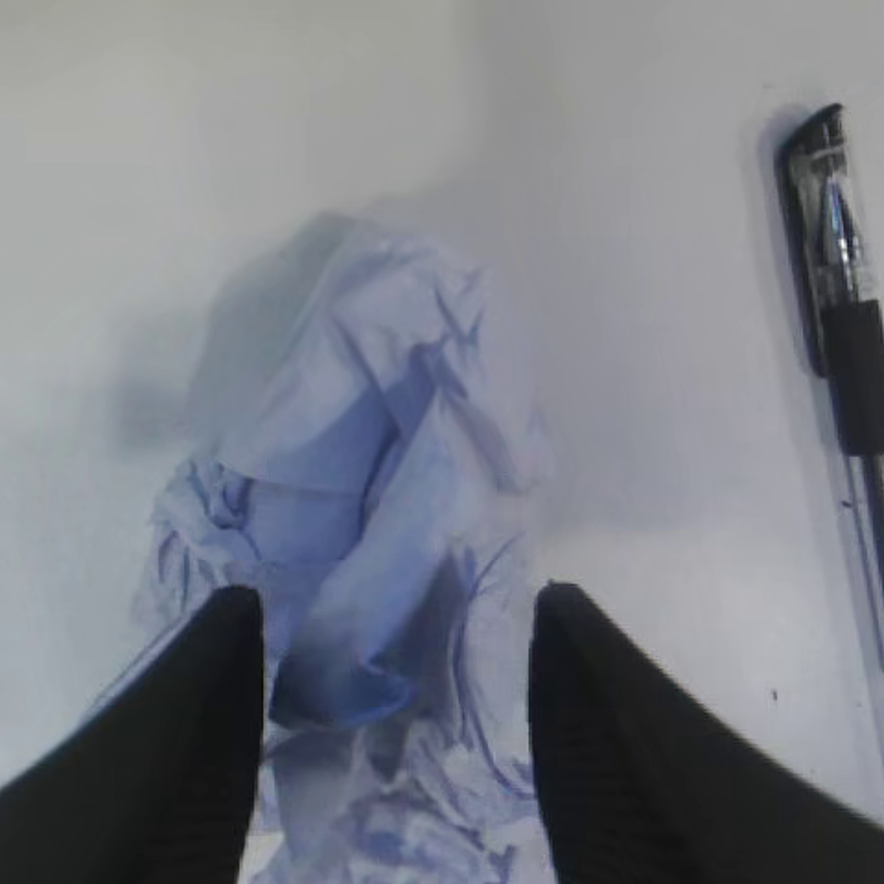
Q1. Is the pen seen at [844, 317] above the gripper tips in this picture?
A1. Yes

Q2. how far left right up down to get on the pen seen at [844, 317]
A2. Right by 0.088 metres / up by 0.026 metres

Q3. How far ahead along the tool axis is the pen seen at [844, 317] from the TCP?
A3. 0.074 metres

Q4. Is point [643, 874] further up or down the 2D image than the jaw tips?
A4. Down

